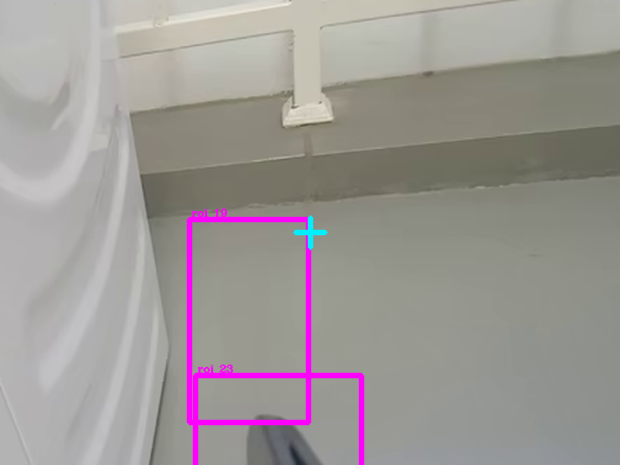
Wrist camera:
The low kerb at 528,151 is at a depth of 44 in.
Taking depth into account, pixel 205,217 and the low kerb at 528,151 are 18 in apart.
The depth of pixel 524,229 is 41 in.
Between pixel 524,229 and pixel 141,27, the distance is 26 in.
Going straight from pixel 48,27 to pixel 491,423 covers 21 in.
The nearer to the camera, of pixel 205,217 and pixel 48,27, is pixel 48,27.
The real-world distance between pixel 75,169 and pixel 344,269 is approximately 22 in.
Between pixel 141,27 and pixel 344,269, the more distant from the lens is pixel 141,27.
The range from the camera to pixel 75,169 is 18 in.
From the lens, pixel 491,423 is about 28 in away.
